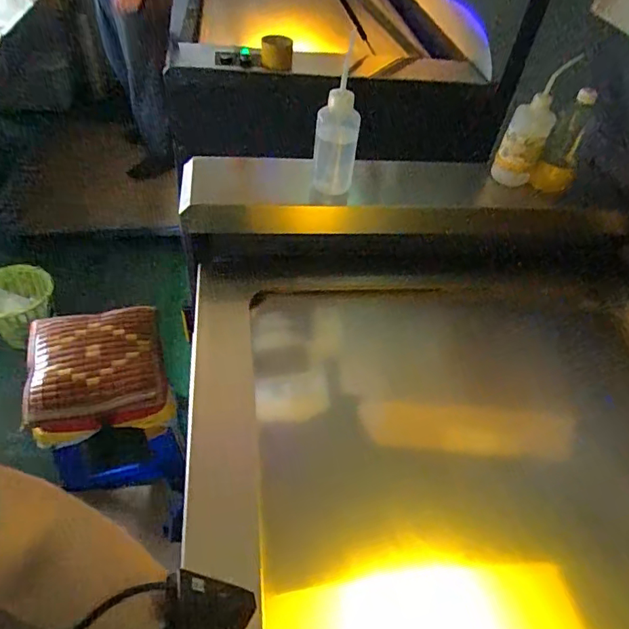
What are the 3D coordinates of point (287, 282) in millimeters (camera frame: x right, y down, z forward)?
(-52, -62, 946)

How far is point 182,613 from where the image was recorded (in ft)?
1.235

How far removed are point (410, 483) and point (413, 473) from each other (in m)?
0.021

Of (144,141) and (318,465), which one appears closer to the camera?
(318,465)

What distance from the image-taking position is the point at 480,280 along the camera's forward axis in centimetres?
100.7

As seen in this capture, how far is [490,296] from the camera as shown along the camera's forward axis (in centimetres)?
102.4

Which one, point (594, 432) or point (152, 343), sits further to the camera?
point (152, 343)

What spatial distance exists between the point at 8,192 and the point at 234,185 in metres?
1.140

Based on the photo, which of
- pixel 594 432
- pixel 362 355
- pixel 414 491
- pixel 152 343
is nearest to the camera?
pixel 594 432

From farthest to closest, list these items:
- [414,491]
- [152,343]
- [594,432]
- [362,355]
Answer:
[152,343], [362,355], [414,491], [594,432]

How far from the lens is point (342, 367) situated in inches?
42.64

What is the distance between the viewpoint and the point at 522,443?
36.64 inches

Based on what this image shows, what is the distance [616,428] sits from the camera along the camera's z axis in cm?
87.4

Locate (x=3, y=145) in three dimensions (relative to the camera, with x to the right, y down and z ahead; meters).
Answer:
(-1.055, -0.573, 1.661)

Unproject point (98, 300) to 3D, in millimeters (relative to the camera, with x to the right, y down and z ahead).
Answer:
(-784, -51, 1784)

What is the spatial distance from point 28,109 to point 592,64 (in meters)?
1.708

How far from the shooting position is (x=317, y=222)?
918 millimetres

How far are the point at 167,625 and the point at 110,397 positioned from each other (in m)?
0.886

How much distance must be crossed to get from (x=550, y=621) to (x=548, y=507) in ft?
0.631

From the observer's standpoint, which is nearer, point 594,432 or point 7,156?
point 594,432

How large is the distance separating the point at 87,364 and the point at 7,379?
838 mm

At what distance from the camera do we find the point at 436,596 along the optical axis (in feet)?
2.511

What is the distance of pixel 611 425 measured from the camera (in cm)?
87.8
